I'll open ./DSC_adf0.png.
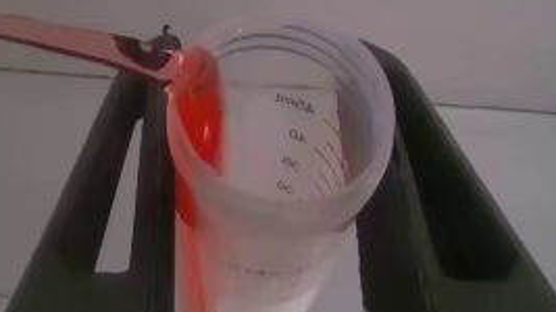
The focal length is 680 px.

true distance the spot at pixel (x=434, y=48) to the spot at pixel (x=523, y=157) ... 24.2 cm
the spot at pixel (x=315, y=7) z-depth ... 114.6 cm
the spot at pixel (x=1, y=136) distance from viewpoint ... 113.6 cm
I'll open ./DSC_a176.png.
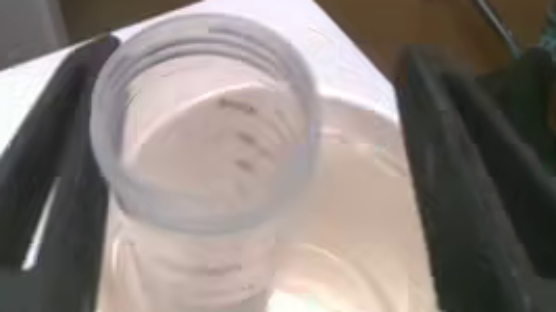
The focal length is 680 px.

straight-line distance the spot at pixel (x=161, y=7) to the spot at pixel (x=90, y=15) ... 14.2 cm
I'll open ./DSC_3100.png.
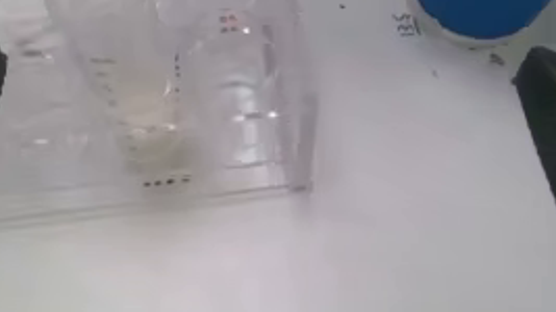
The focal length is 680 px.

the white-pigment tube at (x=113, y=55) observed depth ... 20.3 cm
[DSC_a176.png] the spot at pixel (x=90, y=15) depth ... 129.7 cm
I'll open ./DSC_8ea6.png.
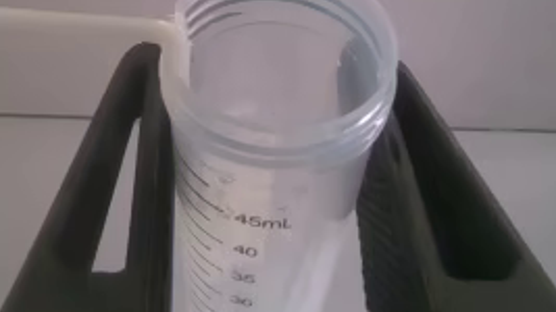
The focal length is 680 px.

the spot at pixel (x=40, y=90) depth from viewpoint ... 111.2 cm
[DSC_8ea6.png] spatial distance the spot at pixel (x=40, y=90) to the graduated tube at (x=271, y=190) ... 109.1 cm
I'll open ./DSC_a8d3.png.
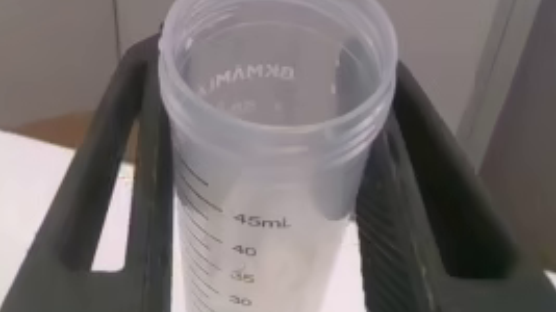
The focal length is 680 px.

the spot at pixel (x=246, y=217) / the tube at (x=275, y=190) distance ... 0.9 cm
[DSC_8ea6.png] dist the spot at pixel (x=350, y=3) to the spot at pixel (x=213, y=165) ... 3.5 cm
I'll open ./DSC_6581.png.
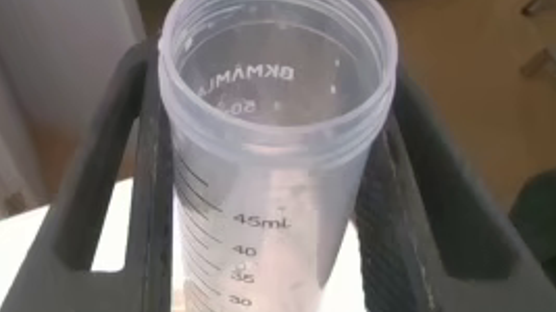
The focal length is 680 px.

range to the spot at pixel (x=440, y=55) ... 142.7 cm
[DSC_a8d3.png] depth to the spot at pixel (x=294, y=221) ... 11.3 cm
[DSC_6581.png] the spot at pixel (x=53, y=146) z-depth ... 132.9 cm
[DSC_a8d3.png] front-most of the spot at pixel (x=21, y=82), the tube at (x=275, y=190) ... The tube at (x=275, y=190)
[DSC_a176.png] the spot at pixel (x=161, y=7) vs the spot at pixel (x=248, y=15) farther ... The spot at pixel (x=161, y=7)
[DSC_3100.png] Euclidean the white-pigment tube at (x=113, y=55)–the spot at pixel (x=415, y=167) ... 14.5 cm
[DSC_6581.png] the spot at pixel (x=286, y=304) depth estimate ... 14.1 cm
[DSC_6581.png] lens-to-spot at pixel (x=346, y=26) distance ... 11.6 cm
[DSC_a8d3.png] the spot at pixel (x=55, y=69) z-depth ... 140.7 cm
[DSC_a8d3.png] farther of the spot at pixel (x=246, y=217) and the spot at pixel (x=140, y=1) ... The spot at pixel (x=140, y=1)
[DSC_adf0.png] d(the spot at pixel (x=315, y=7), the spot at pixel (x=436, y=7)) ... 20.1 cm
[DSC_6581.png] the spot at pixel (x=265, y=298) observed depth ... 13.7 cm
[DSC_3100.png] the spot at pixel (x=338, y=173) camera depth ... 29.0 cm
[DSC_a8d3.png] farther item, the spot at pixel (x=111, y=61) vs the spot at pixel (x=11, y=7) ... The spot at pixel (x=111, y=61)
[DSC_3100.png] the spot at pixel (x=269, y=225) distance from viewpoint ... 27.9 cm
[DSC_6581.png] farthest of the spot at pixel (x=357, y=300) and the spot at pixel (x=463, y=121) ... The spot at pixel (x=463, y=121)
